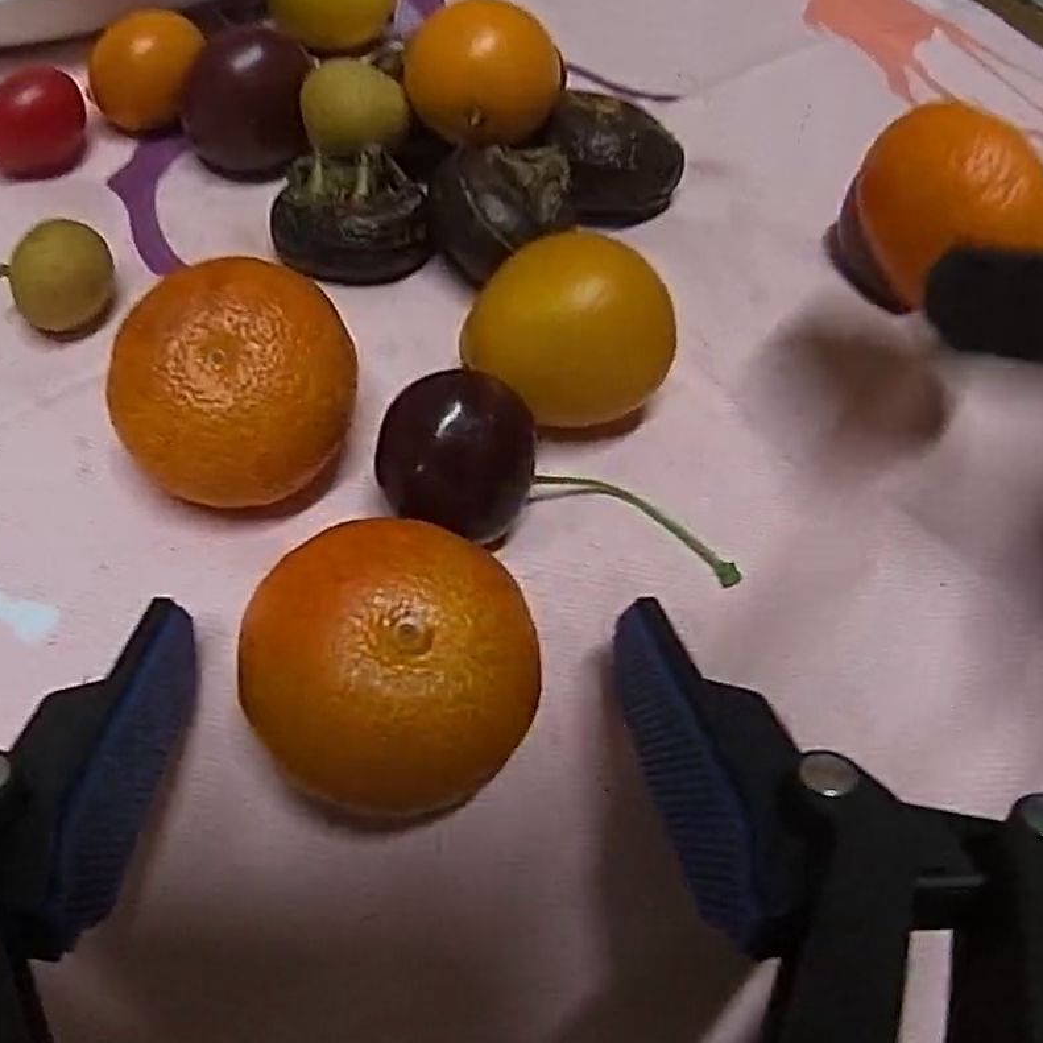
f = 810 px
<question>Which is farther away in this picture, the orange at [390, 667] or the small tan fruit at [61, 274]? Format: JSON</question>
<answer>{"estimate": "small tan fruit"}</answer>
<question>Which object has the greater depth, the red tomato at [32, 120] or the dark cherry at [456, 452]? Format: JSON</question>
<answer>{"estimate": "red tomato"}</answer>
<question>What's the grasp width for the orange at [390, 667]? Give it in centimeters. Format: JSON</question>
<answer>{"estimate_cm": 4.0}</answer>
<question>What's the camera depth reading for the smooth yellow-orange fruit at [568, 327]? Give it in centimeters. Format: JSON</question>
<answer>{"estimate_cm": 13.9}</answer>
